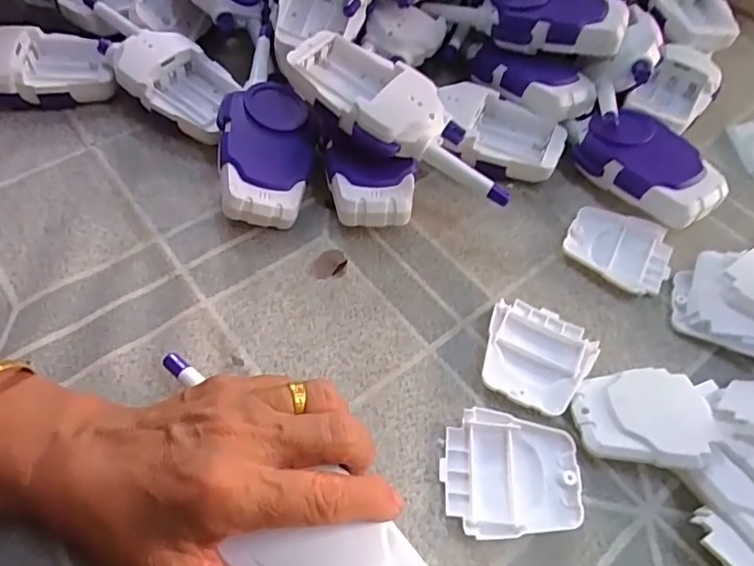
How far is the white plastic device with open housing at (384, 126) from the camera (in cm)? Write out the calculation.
Opposite edges: (287, 54), (506, 203)
Physical size ≈ 16.7 cm
Apparent size = √((506 - 287)² + (203 - 54)²) = 265 px
Focal length ≈ 520 px
Distance = focal length · physical size / apparent size = 520 · 16.7 / 265 = 32.8 cm
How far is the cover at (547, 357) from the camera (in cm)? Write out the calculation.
Opposite edges: (490, 321), (590, 371)
Physical size ≈ 6.5 cm
Apparent size = √((590 - 490)² + (371 - 321)²) = 112 px
Distance = focal length · physical size / apparent size = 520 · 6.5 / 112 = 30.2 cm
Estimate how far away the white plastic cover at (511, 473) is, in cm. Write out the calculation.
Opposite edges: (438, 474), (580, 474)
Physical size ≈ 7.2 cm
Apparent size = 580 - 438 = 142 px
Distance = focal length · physical size / apparent size = 520 · 7.2 / 142 = 26.4 cm
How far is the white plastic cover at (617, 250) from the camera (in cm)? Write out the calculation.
Opposite edges: (567, 229), (670, 272)
Physical size ≈ 7.4 cm
Apparent size = √((670 - 567)² + (272 - 229)²) = 112 px
Distance = focal length · physical size / apparent size = 520 · 7.4 / 112 = 34.4 cm
